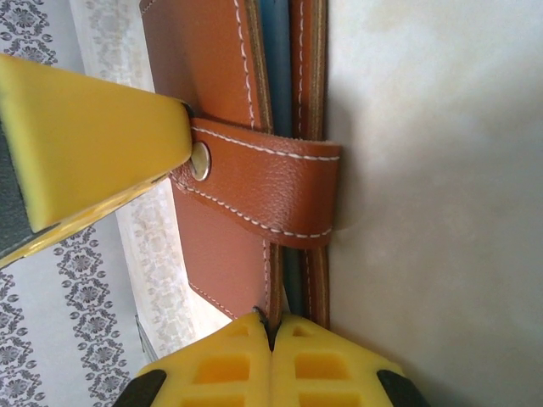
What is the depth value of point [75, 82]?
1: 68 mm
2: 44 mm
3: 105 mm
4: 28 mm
1
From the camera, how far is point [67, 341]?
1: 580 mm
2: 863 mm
1
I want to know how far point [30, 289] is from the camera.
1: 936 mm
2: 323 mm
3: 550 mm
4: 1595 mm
3
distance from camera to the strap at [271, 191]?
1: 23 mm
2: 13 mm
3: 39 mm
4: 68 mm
4
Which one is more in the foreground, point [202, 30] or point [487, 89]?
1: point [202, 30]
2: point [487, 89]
2
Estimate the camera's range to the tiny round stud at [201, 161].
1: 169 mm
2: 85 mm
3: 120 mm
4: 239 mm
2
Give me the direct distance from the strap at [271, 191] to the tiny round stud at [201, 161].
26 mm
